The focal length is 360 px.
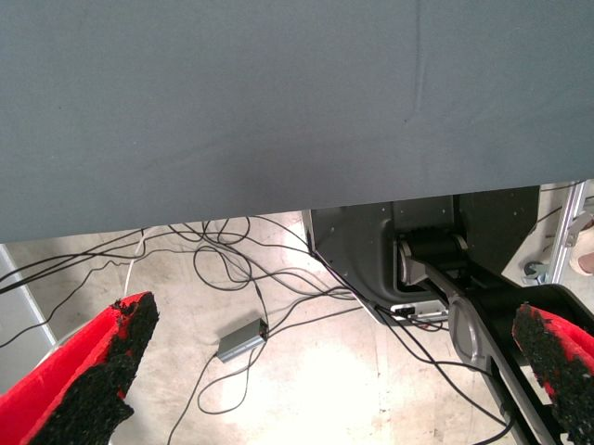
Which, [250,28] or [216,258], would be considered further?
[216,258]

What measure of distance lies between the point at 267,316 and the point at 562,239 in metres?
1.093

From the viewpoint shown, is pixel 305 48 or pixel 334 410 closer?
pixel 305 48

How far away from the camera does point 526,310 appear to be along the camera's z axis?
0.096 meters

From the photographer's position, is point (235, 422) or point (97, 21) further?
point (235, 422)

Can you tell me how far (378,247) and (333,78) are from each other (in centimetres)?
77.7

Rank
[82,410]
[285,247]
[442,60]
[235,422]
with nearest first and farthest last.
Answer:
[82,410], [442,60], [285,247], [235,422]

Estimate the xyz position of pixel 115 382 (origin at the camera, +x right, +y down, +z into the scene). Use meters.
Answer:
(-0.038, 0.031, 0.072)

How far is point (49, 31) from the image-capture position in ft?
0.772

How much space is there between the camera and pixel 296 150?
0.933ft

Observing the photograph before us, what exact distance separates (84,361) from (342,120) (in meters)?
0.243

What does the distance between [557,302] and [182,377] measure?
4.588 ft

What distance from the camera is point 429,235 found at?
98.0cm

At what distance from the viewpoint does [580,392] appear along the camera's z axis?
0.075m

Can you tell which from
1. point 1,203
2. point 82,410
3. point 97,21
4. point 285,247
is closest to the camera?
point 82,410

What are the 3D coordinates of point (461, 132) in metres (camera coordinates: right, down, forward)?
(0.126, -0.076, 0.286)

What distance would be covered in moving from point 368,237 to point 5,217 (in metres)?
0.817

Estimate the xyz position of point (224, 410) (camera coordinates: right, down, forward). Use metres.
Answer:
(-0.350, 0.810, 1.595)

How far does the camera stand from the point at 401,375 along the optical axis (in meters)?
1.548

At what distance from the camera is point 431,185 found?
30.4cm

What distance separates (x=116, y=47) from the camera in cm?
24.3

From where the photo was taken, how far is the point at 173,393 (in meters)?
1.539

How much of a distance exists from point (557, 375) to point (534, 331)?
0.54 inches
